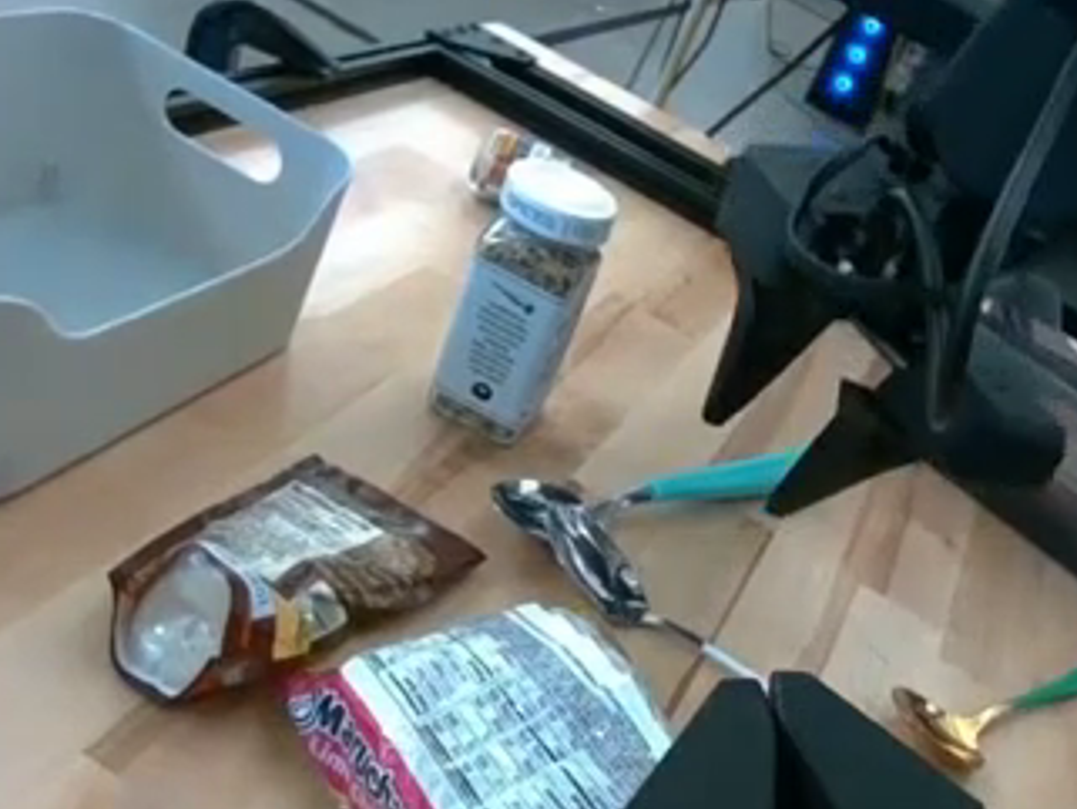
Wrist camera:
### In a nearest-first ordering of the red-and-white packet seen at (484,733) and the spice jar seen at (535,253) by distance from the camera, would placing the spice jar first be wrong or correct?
Wrong.

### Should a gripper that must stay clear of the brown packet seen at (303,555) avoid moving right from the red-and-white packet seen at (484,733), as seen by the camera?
No.

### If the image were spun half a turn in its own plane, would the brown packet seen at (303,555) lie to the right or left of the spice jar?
Right.

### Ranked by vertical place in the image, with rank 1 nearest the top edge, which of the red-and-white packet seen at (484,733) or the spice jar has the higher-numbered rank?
The red-and-white packet.

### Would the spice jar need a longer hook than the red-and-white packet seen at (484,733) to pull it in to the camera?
Yes.

